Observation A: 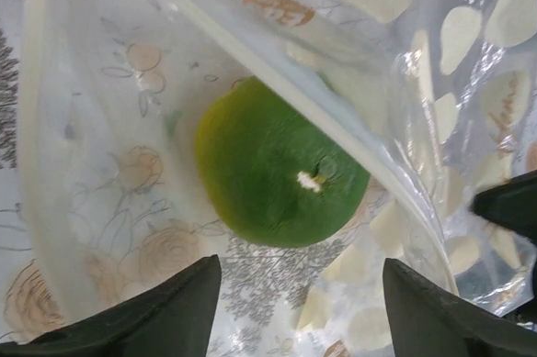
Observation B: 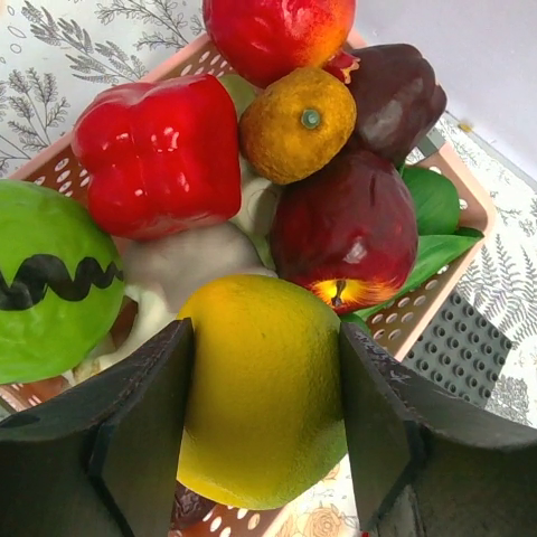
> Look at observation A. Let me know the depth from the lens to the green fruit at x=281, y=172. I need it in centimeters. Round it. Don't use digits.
fifteen centimetres
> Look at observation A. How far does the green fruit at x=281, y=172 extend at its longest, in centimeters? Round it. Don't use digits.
seven centimetres
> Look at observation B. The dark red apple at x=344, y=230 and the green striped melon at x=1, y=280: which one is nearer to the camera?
the green striped melon
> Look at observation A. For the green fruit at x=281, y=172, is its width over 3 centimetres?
yes
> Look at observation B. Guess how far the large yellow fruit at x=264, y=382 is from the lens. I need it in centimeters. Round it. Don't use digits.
twelve centimetres
